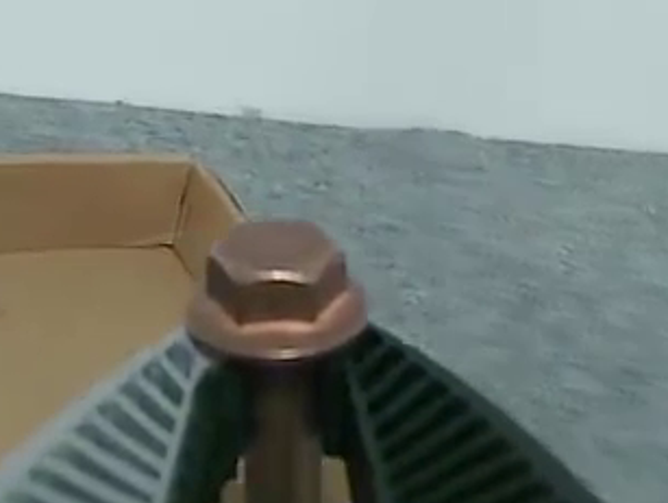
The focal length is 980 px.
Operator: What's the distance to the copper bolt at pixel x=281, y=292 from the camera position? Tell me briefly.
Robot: It's 10.3 cm away.
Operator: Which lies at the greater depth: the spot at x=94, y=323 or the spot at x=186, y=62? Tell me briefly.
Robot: My answer is the spot at x=186, y=62.
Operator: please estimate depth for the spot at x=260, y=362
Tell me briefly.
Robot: Roughly 10.6 cm.
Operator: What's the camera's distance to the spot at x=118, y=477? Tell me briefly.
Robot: The depth is 9.3 cm.
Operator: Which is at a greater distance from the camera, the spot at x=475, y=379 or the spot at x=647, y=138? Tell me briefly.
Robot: The spot at x=647, y=138 is the more distant one.
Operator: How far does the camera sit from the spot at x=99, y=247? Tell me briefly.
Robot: It's about 37.1 cm away.
